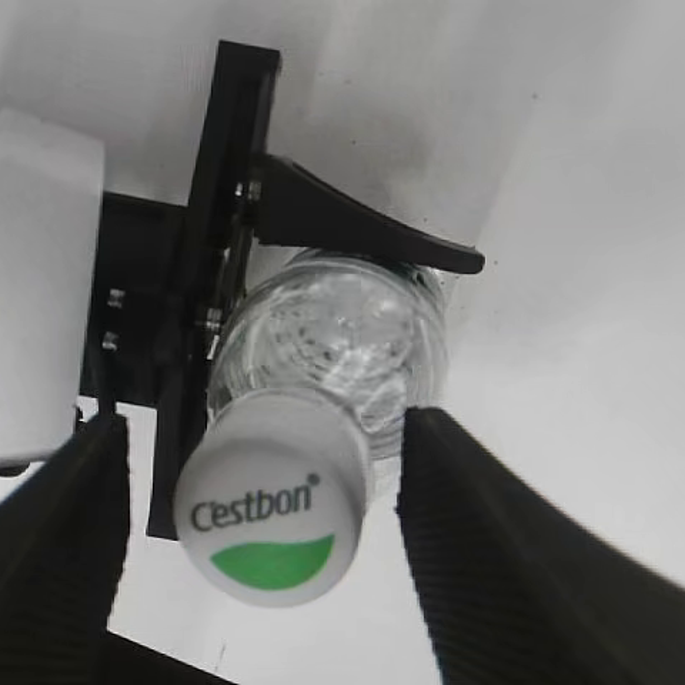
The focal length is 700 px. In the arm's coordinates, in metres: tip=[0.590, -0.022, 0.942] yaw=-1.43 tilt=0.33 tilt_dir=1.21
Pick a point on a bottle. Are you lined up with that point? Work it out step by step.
Bottle: at (334, 336)
Going straight down, the gripper lands at: (266, 462)
Error right in the picture ≈ 0.003 m
Error up in the picture ≈ 0.008 m
Picture right, in the arm's axes = (cos(yaw), sin(yaw)) = (cos(-1.43), sin(-1.43)) = (0.140, -0.990)
Picture up, in the arm's axes = (-sin(yaw), cos(yaw)) = (0.990, 0.140)
Move = error right × picture right + error up × picture up = 0.003 × (0.140, -0.990) + 0.008 × (0.990, 0.140) = (0.008, -0.002) m
New position = tip + move = (0.590, -0.022) + (0.008, -0.002) = (0.598, -0.024) m
Length of the move = √(0.008² + (-0.002)²) = 0.008 m
Lined up (within 0.02 m)? 0.008 < 0.02, so yes
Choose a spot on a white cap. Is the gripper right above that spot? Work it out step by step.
White cap: at (271, 500)
Going straight down, the gripper lands at: (266, 462)
Error right in the picture ≈ 0.004 m
Error up in the picture ≈ -0.001 m
Picture right, in the arm's axes = (cos(yaw), sin(yaw)) = (cos(-1.43), sin(-1.43)) = (0.140, -0.990)
Picture up, in the arm's axes = (-sin(yaw), cos(yaw)) = (0.990, 0.140)
Move = error right × picture right + error up × picture up = 0.004 × (0.140, -0.990) + (-0.001) × (0.990, 0.140) = (0.000, -0.004) m
New position = tip + move = (0.590, -0.022) + (0.000, -0.004) = (0.590, -0.026) m
Length of the move = √(0.000² + (-0.004)²) = 0.004 m
Lined up (within 0.02 m)? 0.004 < 0.02, so yes
